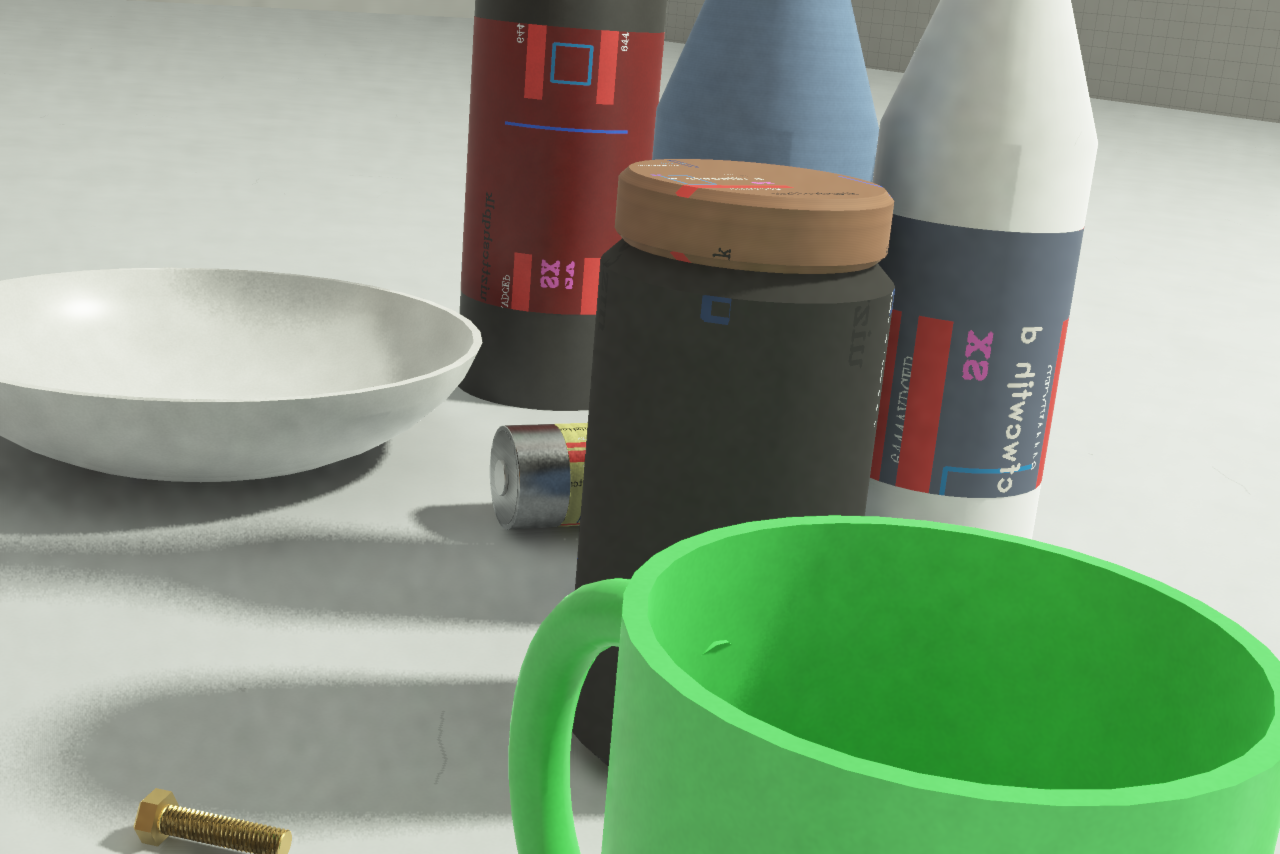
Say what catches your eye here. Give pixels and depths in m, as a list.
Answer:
- bolt (204,827): 0.300 m

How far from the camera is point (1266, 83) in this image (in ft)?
9.216

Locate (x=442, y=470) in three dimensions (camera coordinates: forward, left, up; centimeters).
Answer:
(53.6, 6.9, -1.5)

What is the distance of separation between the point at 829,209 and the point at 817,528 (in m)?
0.103

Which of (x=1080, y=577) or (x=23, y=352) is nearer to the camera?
(x=1080, y=577)

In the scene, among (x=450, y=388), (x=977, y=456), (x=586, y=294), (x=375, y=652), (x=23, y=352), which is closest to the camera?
(x=375, y=652)

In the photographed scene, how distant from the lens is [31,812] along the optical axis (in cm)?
31.1

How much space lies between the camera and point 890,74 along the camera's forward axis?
329.2 centimetres

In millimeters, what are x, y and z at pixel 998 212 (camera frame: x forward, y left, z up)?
(405, -95, 57)

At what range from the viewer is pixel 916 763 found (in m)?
0.228

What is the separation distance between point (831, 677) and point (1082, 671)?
0.116 feet

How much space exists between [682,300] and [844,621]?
100mm

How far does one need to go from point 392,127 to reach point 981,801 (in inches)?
57.53

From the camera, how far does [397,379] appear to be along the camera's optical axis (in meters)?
0.580

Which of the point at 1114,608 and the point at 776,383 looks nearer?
the point at 1114,608

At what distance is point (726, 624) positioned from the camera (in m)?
0.212

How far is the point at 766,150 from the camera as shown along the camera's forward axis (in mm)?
386

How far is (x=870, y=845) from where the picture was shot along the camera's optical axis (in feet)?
0.490
